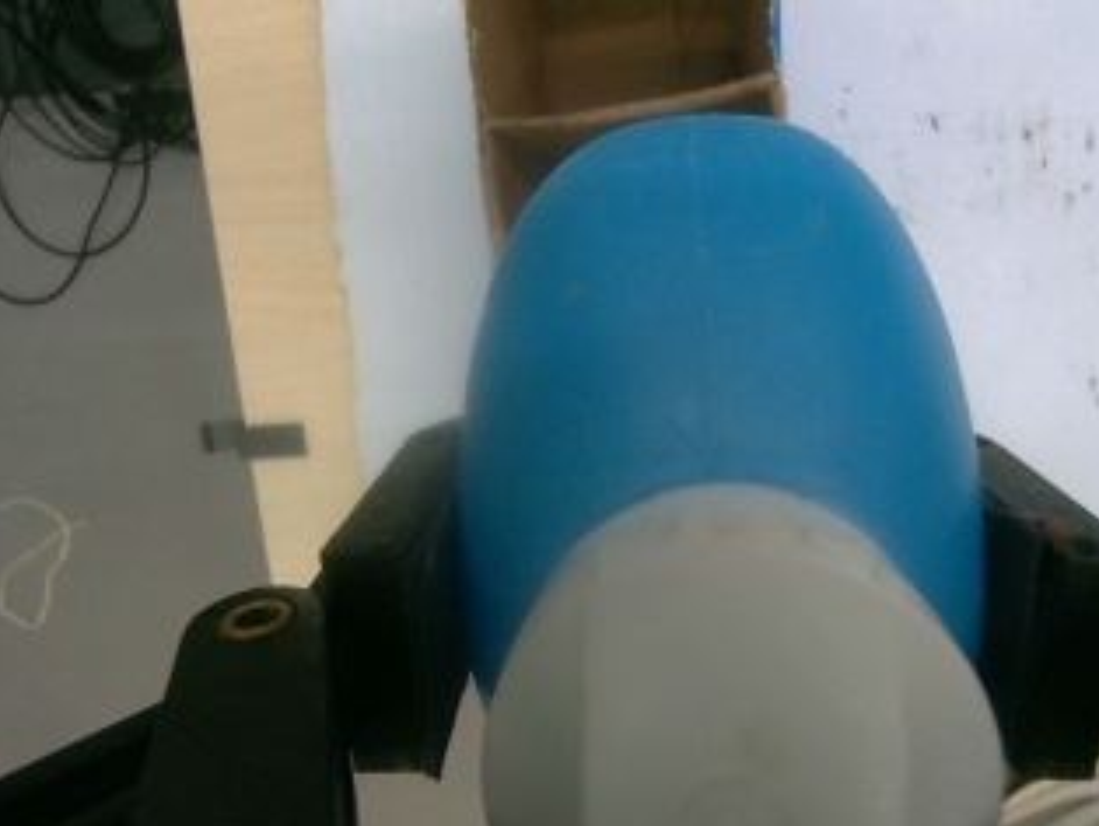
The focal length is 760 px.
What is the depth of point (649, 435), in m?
0.07
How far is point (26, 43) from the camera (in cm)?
112.2
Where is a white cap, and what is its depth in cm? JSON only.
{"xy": [740, 698], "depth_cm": 5.0}
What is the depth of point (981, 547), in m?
0.08
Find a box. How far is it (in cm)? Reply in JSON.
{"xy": [586, 64], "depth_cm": 40.1}
